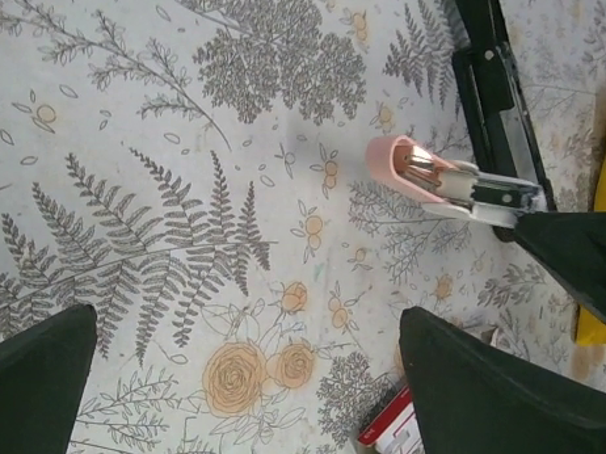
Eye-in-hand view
| the black stapler seen at <500, 129> sideways correction | 7.3 inches to the right |
| forward reach from the gripper tips to the black stapler seen at <500, 129> | 9.1 inches |
